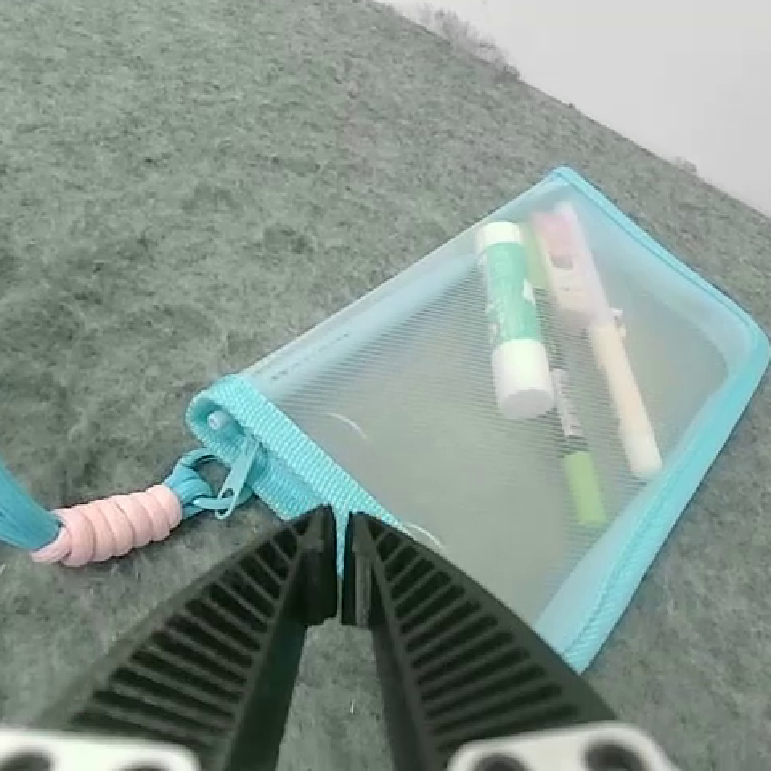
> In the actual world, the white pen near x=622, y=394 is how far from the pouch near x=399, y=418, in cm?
It comes to 10.6 centimeters.
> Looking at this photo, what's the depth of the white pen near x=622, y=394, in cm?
The camera is 31.4 centimeters from the white pen near x=622, y=394.
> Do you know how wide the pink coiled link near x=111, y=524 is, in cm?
Around 1.6 centimeters, I'd say.
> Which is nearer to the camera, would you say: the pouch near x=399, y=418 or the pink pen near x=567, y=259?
Closer: the pouch
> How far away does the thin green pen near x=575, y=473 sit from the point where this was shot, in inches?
It's roughly 11.1 inches from the lens.
